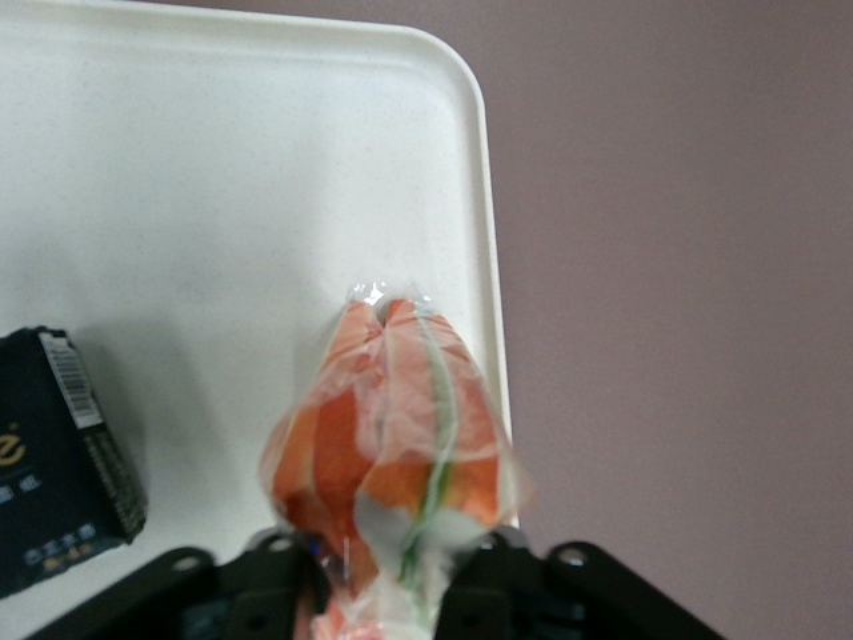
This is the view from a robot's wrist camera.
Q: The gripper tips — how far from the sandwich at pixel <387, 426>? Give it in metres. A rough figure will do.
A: 0.04 metres
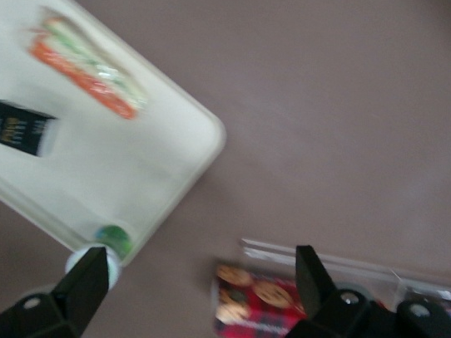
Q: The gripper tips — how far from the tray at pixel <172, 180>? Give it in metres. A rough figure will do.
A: 0.30 metres
